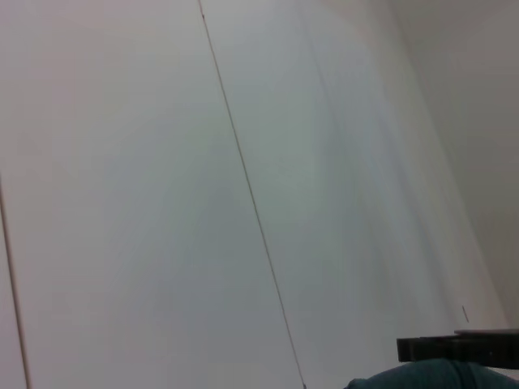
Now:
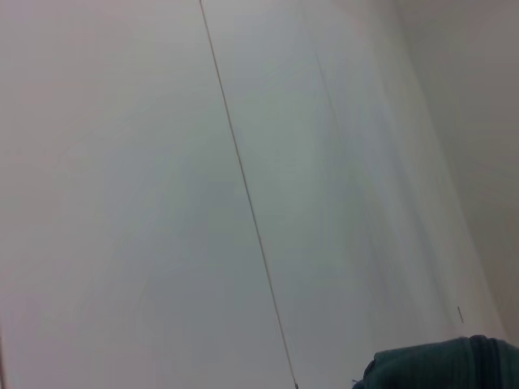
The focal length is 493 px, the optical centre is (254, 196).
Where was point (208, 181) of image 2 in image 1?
[215, 188]
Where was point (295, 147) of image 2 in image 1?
[298, 152]
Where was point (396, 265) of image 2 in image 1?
[400, 265]
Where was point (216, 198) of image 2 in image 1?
[223, 204]
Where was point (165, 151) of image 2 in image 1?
[173, 161]
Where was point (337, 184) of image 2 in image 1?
[340, 187]
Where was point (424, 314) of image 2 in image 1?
[428, 312]
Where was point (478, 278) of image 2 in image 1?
[481, 276]
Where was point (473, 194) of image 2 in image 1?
[476, 193]
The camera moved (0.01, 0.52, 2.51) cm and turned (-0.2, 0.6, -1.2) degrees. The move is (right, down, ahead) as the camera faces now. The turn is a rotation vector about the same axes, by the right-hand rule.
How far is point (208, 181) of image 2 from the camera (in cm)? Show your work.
In image 1: (215, 188)
Lens distortion: small
Corrected for the turn = (215, 188) rotated by (0.2, -0.6, 1.2) degrees = (210, 185)
Disparity in y = 185 − 181 = 4 px, too small to triangulate
Depth ≈ 63.6 cm
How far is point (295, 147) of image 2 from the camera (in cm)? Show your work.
In image 1: (298, 152)
Lens distortion: small
Corrected for the turn = (298, 152) rotated by (0.2, -0.6, 1.2) degrees = (294, 151)
Disparity in y = 151 − 147 = 4 px, too small to triangulate
Depth ≈ 83.1 cm
